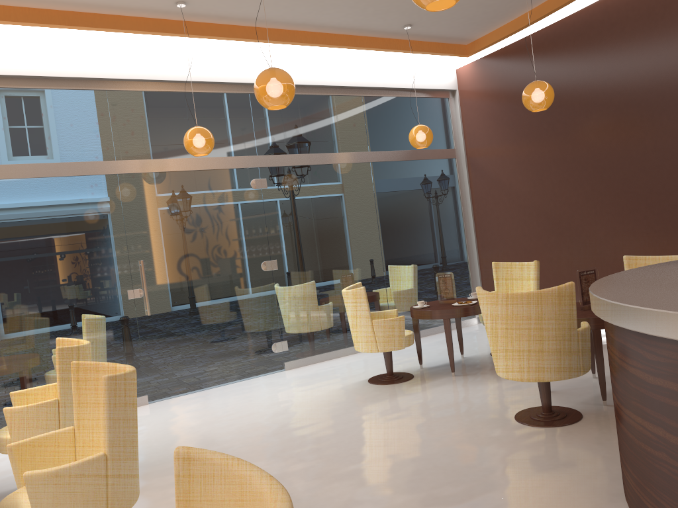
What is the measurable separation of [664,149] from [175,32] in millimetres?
5219

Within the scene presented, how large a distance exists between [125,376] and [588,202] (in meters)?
5.96

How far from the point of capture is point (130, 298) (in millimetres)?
6281

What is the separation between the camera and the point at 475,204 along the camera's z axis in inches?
342

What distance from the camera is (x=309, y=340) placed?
7355 mm

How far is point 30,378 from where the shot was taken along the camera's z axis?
19.0ft

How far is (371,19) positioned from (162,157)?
288 cm

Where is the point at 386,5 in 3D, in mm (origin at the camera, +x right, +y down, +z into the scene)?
(521, -2739, 6468)

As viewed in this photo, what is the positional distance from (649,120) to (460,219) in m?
3.08

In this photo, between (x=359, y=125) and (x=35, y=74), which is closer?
(x=35, y=74)

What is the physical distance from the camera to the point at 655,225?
627 centimetres

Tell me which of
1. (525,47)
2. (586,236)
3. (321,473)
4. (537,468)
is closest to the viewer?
(537,468)

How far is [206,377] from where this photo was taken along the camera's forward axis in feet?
21.9

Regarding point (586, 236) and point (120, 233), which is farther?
point (586, 236)

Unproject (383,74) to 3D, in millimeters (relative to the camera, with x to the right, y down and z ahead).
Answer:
(611, -2457, 8024)

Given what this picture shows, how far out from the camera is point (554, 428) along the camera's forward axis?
4.10 meters

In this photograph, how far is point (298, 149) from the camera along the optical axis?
7406 millimetres

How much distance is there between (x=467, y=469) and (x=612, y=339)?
141cm

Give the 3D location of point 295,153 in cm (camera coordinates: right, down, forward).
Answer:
(-55, -127, 738)

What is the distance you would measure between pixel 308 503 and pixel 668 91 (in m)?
5.32

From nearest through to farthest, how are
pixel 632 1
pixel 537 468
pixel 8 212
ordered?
pixel 537 468 → pixel 8 212 → pixel 632 1

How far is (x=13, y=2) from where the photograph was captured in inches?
209

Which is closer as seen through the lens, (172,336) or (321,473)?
(321,473)
